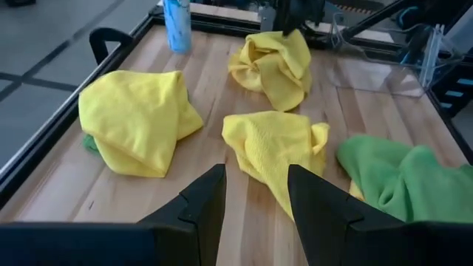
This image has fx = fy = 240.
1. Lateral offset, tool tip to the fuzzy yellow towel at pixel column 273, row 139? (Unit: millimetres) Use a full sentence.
Laterally, the fuzzy yellow towel at pixel column 273, row 139 lies away from the gripper tips by 42 mm right.
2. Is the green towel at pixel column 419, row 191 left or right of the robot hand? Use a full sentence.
Compared with the jaws, the green towel at pixel column 419, row 191 is off to the right.
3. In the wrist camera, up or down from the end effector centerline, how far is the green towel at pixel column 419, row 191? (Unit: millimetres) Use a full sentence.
The up/down offset of the green towel at pixel column 419, row 191 from the tool axis, in the tool frame, is 121 mm down.
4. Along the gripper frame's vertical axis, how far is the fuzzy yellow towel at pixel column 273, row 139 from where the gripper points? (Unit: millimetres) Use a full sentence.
The gripper's vertical error to the fuzzy yellow towel at pixel column 273, row 139, expressed in its own frame, is 73 mm down.
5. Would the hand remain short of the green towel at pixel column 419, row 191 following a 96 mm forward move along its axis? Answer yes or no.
Yes.
